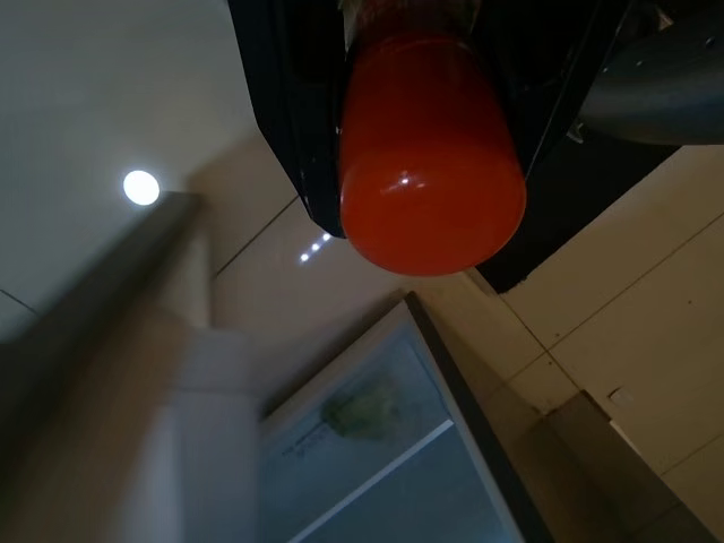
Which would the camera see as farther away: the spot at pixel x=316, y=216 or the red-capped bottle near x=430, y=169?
The spot at pixel x=316, y=216.
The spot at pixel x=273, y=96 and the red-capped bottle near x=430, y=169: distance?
About 28 millimeters.
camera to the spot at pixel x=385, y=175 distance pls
About 59 millimeters.
